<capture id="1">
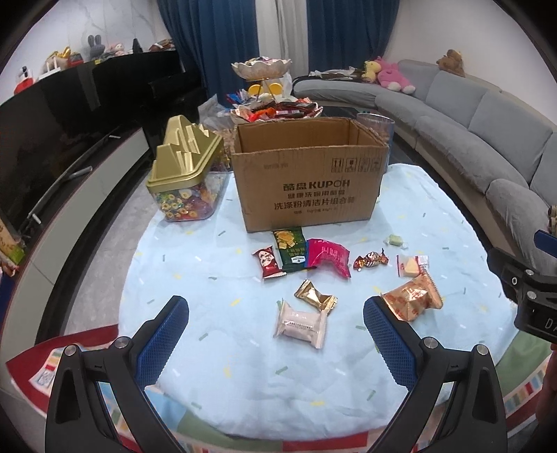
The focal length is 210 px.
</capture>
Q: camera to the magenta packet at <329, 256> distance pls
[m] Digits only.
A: 0.295
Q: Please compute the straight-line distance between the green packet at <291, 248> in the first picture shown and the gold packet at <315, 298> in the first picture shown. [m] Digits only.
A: 0.090
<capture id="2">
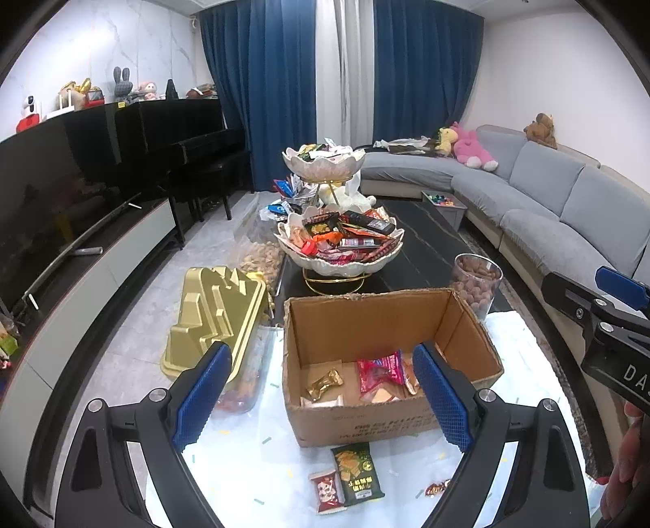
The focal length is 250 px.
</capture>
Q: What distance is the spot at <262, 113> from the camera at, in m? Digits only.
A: 2.062
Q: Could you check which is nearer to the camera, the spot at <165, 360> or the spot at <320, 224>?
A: spot at <165, 360>
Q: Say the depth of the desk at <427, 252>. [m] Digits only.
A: 0.684
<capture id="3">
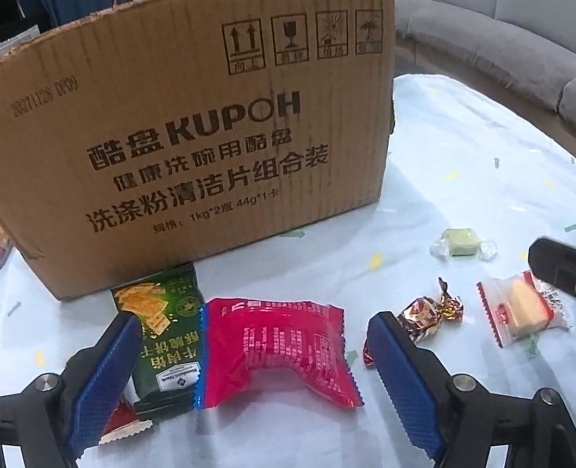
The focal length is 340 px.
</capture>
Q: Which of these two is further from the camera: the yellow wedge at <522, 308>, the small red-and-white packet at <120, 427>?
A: yellow wedge
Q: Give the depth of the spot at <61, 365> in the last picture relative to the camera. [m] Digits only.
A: 0.149
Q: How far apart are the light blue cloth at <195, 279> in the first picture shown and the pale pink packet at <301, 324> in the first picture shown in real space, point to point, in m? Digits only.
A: 0.181
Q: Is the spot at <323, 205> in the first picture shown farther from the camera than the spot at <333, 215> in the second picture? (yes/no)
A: no
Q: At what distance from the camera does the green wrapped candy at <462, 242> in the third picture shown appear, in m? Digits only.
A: 0.189
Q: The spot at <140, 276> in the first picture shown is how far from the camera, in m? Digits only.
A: 0.322
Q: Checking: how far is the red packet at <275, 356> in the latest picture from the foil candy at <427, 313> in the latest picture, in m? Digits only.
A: 0.076
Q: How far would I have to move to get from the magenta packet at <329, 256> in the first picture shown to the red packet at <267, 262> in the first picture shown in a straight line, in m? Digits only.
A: 0.090
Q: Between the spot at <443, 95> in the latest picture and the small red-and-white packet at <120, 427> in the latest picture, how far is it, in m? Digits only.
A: 0.445
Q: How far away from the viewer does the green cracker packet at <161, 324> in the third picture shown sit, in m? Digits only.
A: 0.158
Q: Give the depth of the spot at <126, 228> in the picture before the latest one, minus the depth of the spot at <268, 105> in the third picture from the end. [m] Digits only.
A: 0.424
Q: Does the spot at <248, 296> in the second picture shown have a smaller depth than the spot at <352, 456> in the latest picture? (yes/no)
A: no
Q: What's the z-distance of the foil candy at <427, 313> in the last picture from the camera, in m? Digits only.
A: 0.148
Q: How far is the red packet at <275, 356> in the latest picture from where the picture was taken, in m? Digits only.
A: 0.125
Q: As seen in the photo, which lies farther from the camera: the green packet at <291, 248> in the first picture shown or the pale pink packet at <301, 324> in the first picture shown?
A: green packet
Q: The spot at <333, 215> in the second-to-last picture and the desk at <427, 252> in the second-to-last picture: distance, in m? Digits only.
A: 0.303
